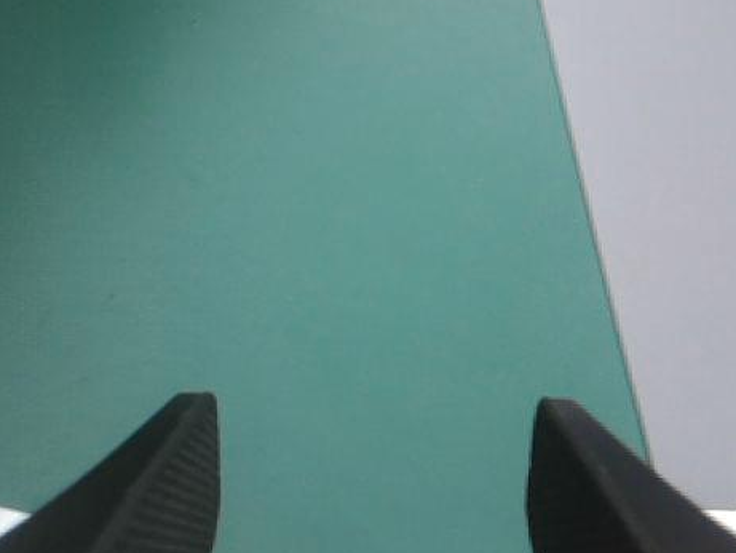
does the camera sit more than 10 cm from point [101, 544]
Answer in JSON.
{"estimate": false}
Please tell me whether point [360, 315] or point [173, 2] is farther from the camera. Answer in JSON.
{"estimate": "point [173, 2]"}
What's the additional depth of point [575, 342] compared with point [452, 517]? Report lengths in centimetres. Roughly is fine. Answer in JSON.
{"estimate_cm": 8}
